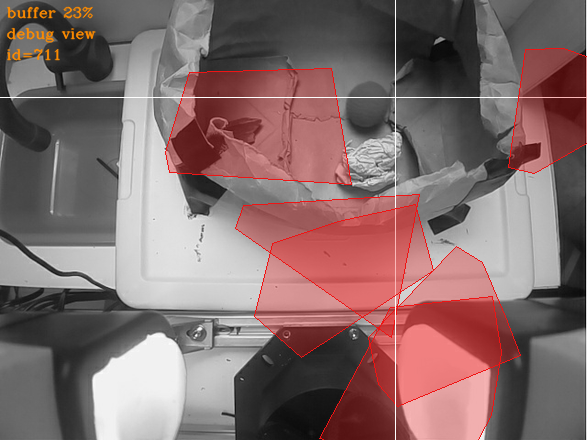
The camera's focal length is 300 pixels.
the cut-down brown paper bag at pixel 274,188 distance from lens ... 17.3 cm
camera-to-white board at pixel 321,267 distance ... 28.4 cm
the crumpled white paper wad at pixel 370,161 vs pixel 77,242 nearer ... The crumpled white paper wad at pixel 370,161
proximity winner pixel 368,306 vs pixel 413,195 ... Pixel 413,195
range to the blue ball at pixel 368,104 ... 27.3 cm
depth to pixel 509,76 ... 19.2 cm
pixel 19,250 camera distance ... 30.7 cm
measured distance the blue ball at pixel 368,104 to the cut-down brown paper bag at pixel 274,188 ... 15.9 cm
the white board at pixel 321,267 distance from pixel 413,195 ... 12.5 cm
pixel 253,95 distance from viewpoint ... 30.3 cm
